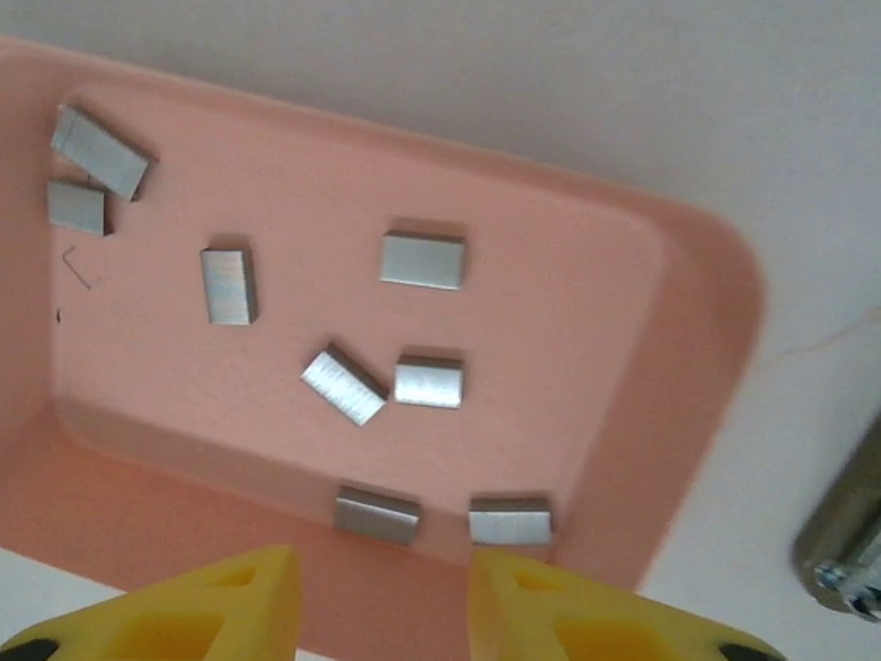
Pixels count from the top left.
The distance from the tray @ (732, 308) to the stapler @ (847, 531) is nine centimetres.
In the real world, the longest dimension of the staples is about two centimetres.
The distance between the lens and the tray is twelve centimetres.
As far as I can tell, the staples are seventeen centimetres from the camera.
